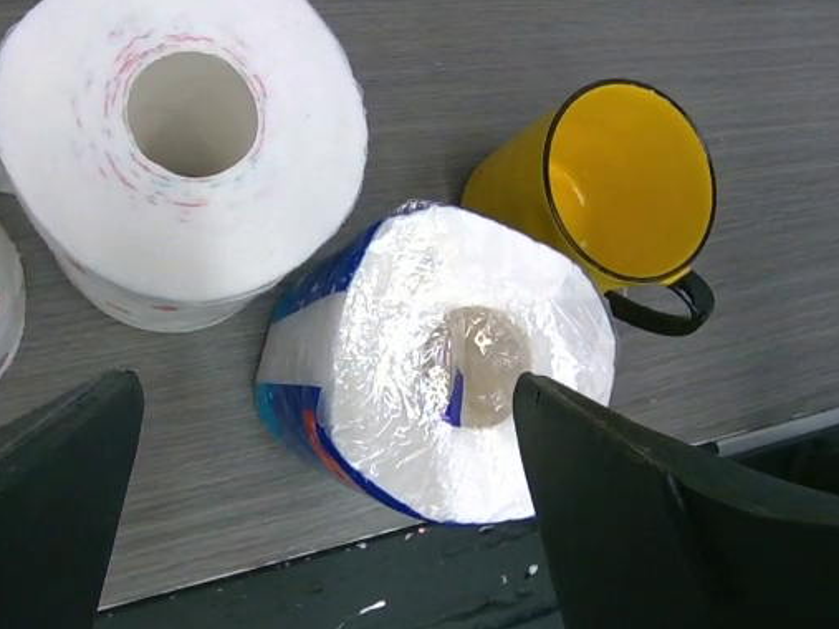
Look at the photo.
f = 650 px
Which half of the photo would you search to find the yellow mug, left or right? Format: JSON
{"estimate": "right"}
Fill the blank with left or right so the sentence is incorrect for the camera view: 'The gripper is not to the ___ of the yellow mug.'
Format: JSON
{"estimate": "left"}
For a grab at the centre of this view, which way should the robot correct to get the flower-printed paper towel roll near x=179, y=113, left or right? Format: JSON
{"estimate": "left"}
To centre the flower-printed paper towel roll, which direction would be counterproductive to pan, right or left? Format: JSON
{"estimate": "right"}
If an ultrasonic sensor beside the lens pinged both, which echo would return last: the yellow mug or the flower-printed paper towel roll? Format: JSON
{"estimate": "the yellow mug"}
